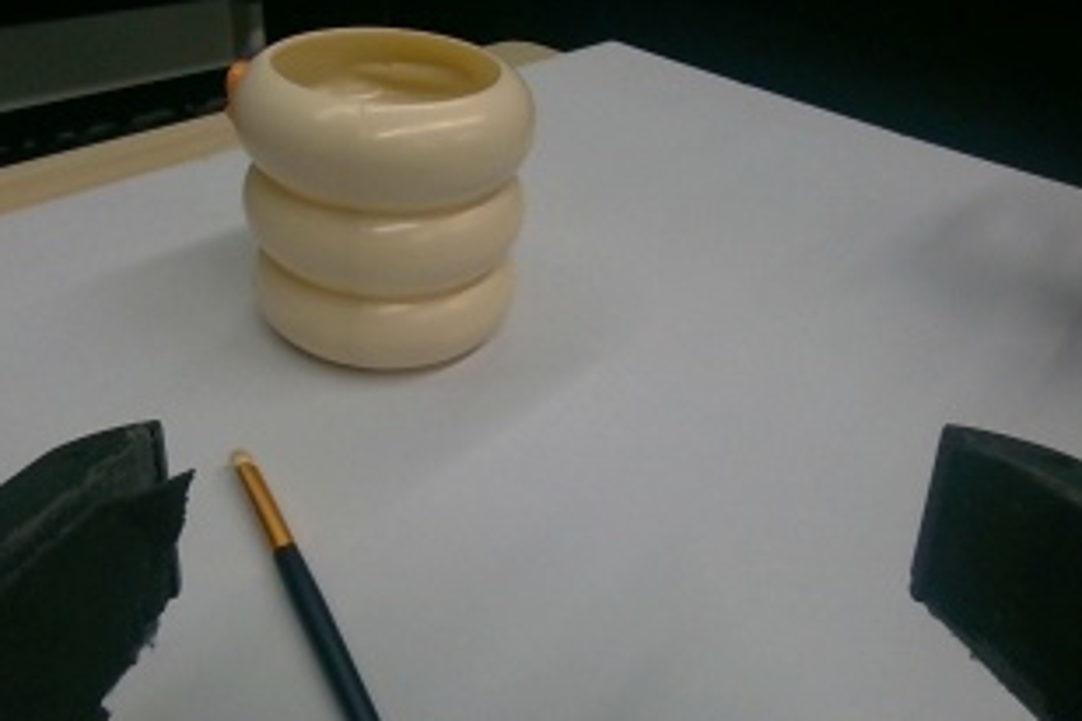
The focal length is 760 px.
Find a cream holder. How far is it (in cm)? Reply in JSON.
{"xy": [379, 113], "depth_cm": 23.0}
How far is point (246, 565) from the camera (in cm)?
22.1
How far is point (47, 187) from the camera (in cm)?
42.3
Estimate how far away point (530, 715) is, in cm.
19.5
